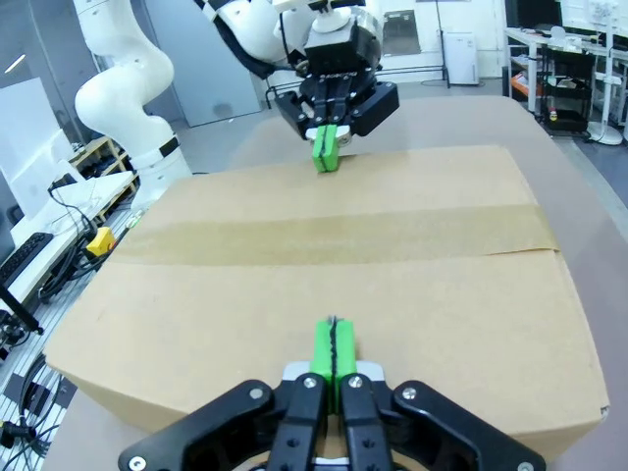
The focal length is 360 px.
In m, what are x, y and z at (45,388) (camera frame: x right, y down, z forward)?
(-0.497, 0.267, 0.470)

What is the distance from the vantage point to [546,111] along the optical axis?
2.137m

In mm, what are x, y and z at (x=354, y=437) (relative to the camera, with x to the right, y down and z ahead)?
(11, 52, 84)

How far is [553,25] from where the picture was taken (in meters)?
2.649

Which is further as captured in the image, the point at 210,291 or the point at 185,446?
the point at 210,291

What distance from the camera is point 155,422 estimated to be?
7.13 inches

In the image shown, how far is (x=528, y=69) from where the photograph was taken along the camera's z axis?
2.159 m

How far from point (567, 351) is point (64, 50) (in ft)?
12.139

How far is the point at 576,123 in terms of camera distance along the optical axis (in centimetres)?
200.7

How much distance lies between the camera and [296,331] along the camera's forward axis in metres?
0.165

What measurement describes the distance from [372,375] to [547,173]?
0.445 m

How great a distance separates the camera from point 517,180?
0.712ft

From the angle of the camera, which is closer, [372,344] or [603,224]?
[372,344]

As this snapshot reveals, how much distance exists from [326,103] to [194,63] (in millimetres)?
3796

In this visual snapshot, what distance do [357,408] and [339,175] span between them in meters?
0.227

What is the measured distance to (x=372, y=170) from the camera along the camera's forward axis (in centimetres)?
29.0

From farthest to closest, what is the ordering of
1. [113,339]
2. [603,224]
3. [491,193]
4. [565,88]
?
1. [565,88]
2. [603,224]
3. [491,193]
4. [113,339]

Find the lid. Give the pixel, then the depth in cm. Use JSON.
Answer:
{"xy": [334, 236], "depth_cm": 21.4}
